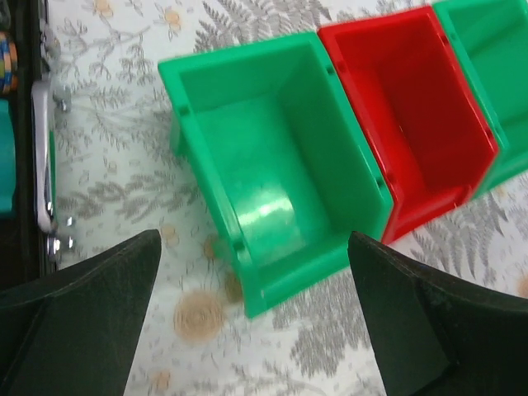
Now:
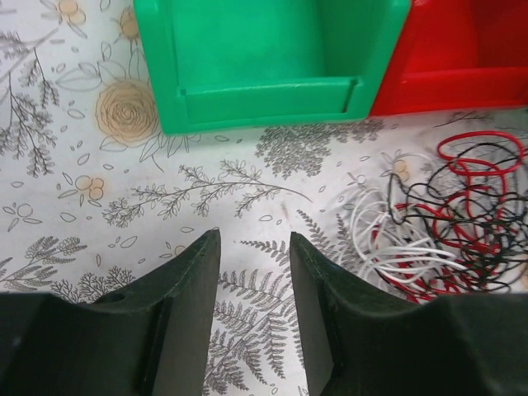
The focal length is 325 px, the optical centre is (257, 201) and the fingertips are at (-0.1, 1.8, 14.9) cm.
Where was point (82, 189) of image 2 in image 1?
[151, 381]
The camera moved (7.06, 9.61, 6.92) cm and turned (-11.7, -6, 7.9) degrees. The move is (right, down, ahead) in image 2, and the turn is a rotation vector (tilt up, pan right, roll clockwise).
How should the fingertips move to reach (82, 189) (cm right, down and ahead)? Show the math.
Same point in image 1: (151, 381)
Lens distortion: small
Without the rotation = (151, 381) rotated by (11.7, 6, -7.9) degrees = (213, 308)
Disparity in x = 213 − 82 = 131 px
Pixels from centre = 213 − 257 = -44 px
Depth = (focal length × move right − pixels from centre × move ahead) ÷ disparity = (325 × 7.06 − (-44) × 6.92) ÷ 131 = (2294.5 − (-304.48)) ÷ 131 = 2598.98 ÷ 131 = 19.8 cm
Right of the camera = (x − centre x) × depth ÷ focal length = (82 − 257) × 19.8 ÷ 325 = -10.7 cm
Down from the camera = (y − centre y) × depth ÷ focal length = (189 − 201) × 19.8 ÷ 325 = -0.7 cm
From the fingertips = (right, down, depth) − fingertips = (-10.7, -0.7, 19.8) − (-0.1, 1.8, 14.9) = (-10.6, -2.5, 4.9) cm
Between the fingers? no
